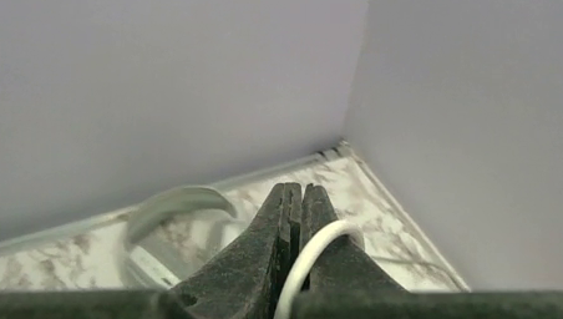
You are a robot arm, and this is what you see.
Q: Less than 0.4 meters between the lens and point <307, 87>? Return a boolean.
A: False
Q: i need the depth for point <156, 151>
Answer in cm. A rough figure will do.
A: 87 centimeters.
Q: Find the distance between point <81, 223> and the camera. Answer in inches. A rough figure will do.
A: 34 inches.
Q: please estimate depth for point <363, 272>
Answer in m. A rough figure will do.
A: 0.09 meters.
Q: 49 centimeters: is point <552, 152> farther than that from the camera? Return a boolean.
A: True
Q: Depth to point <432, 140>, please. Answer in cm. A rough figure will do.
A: 81 centimeters.
